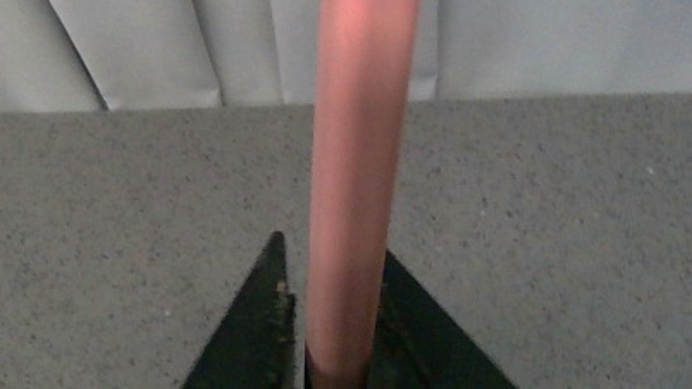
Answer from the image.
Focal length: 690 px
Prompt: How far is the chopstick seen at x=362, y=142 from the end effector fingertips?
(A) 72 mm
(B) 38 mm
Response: B

